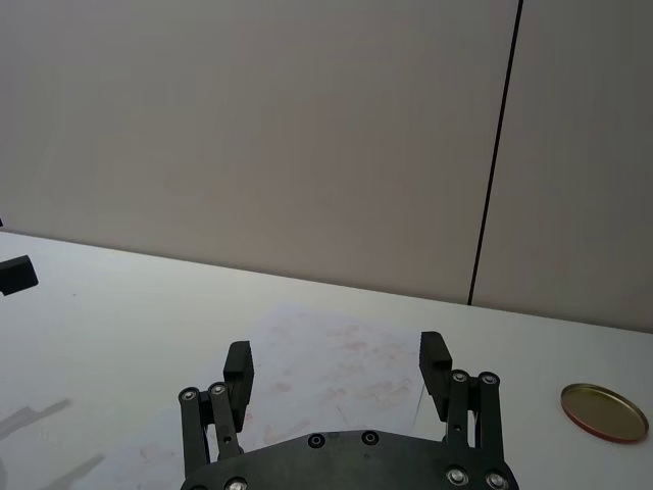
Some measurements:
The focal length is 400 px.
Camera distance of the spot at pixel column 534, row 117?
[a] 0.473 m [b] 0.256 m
a
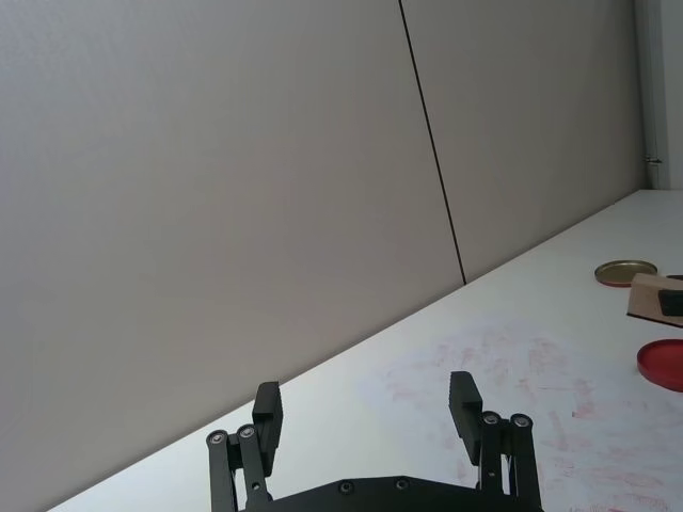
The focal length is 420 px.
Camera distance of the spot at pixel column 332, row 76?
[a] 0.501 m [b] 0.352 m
a
